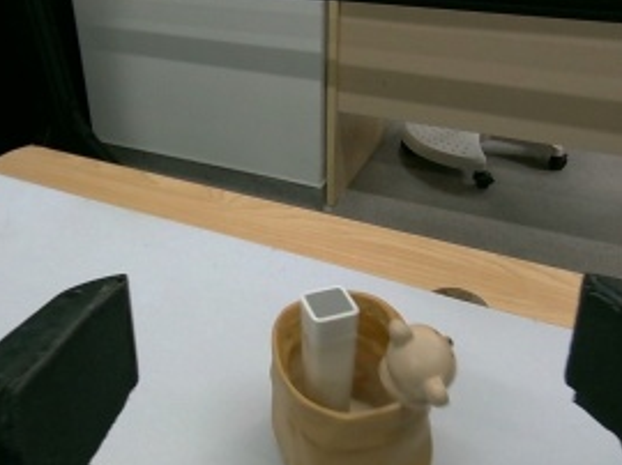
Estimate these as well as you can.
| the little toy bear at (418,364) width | 1.1 inches |
